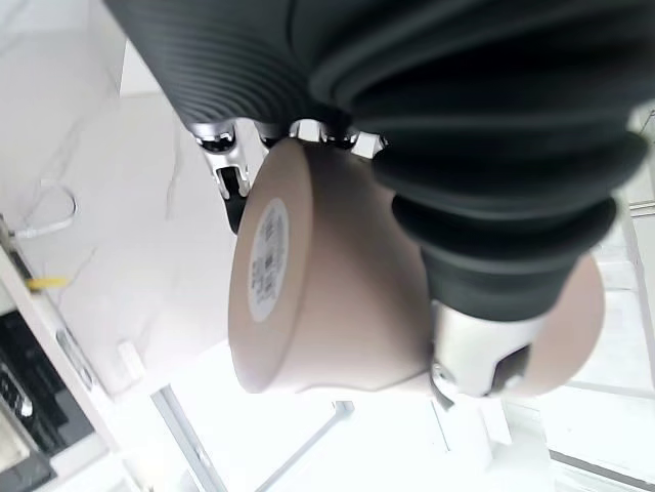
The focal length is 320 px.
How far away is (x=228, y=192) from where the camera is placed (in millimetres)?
162

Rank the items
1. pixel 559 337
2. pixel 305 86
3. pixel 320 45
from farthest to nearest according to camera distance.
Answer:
pixel 559 337 > pixel 305 86 > pixel 320 45

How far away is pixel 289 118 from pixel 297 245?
3.8 cm

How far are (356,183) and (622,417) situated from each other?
1554 millimetres

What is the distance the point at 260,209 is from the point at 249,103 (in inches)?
1.68

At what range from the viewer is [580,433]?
127.0 centimetres

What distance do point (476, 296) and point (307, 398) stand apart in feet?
0.20

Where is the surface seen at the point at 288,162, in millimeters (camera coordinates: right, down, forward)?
(-15, -34, 106)

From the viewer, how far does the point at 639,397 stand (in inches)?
42.25

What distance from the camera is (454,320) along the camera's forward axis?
7.5 centimetres

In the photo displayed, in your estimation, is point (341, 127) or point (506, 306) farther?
point (341, 127)

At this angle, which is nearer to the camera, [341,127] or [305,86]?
[305,86]

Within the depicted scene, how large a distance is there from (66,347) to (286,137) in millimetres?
1437

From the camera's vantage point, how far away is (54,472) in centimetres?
90.5

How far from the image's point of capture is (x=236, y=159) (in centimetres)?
14.9

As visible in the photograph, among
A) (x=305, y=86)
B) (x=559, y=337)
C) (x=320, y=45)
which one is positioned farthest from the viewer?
(x=559, y=337)

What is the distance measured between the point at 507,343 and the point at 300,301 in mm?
50

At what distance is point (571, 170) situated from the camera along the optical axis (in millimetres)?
48

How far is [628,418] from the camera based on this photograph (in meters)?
1.12

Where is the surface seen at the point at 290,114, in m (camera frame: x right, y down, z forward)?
(-0.013, -0.043, 0.092)

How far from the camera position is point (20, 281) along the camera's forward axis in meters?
1.03

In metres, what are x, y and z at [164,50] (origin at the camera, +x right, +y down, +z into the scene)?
(-0.037, -0.046, 0.069)
